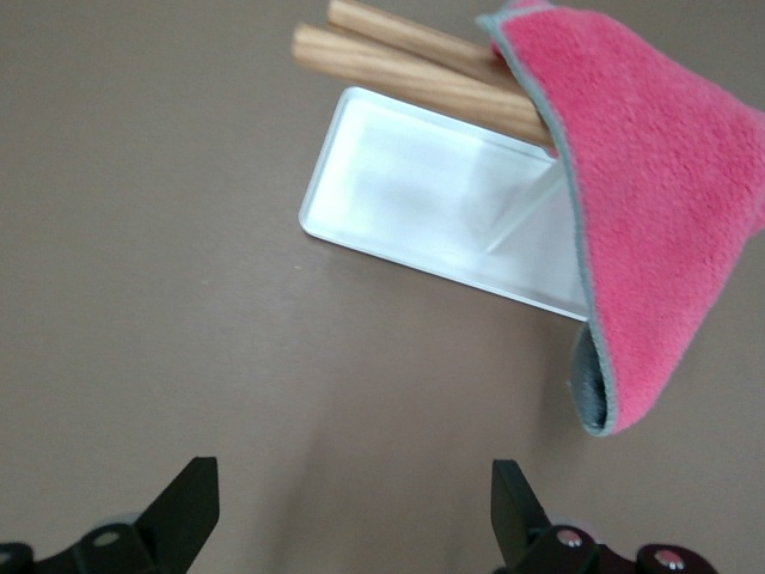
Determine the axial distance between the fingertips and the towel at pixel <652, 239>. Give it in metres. 0.016m from the fingertips.
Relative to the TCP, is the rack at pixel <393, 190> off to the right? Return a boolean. true
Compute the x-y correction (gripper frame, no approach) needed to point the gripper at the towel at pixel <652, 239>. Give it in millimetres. You'd move 110mm right and 81mm up.
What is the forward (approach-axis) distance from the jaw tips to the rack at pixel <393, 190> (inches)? 5.7in from the fingertips.
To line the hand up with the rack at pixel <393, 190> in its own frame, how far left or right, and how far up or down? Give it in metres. It's 0.015m right and 0.115m up.
